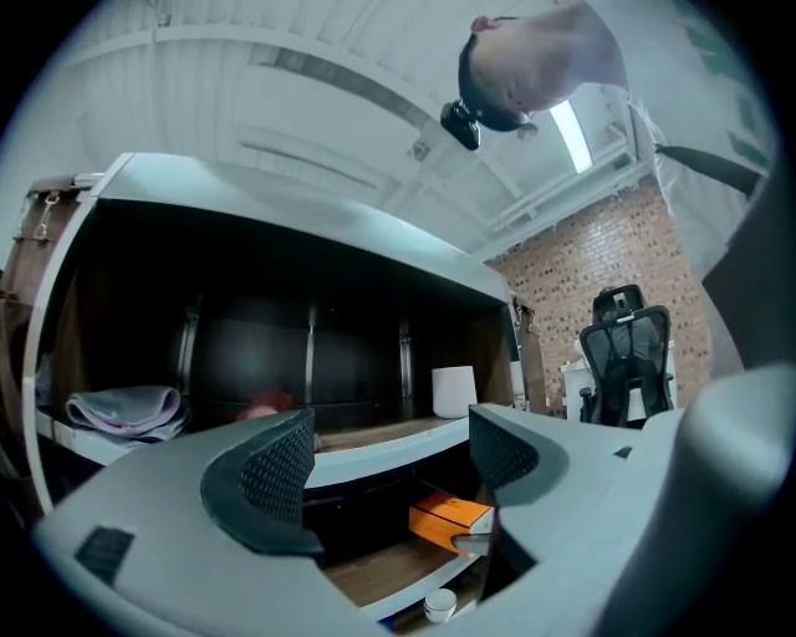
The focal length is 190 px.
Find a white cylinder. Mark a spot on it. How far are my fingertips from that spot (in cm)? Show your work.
Where the fingertips would meet: pixel (409, 401), depth ≈ 11.0 cm
White cylinder: pixel (455, 393), depth ≈ 31.4 cm
Ahead = object depth − fingertip depth = 31.4 − 11.0 = 20.4 cm
Right of the fingertips ≈ 9.9 cm
Down from the fingertips ≈ 8.8 cm
Straight-line distance = √(ahead² + right² + down²) = √(20.4² + 9.9² + 8.8²) = 24.3 cm
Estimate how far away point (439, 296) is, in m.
0.359
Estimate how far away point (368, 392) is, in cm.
62.3
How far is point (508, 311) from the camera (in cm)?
41.4
